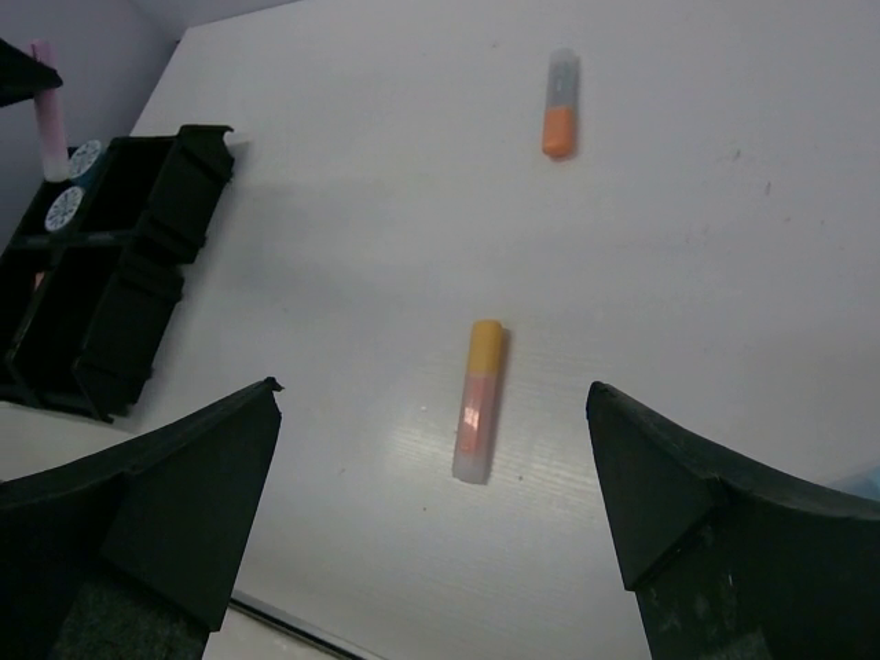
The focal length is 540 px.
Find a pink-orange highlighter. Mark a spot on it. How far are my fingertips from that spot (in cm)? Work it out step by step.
Where the fingertips would meet: at (430, 395), depth ≈ 14.9 cm
Pink-orange highlighter: at (472, 459), depth ≈ 37.6 cm
Forward = object depth - fingertip depth = 37.6 - 14.9 = 22.7 cm
Right of the fingertips ≈ 2.0 cm
Down from the fingertips ≈ 7.4 cm
Distance = sqrt(forward^2 + right^2 + down^2) = sqrt(22.7^2 + 2.0^2 + 7.4^2) = 24.0 cm
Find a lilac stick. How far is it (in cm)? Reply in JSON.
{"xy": [47, 102], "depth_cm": 44.3}
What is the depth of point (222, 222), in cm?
61.6
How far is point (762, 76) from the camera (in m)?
0.41
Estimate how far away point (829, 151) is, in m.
0.37
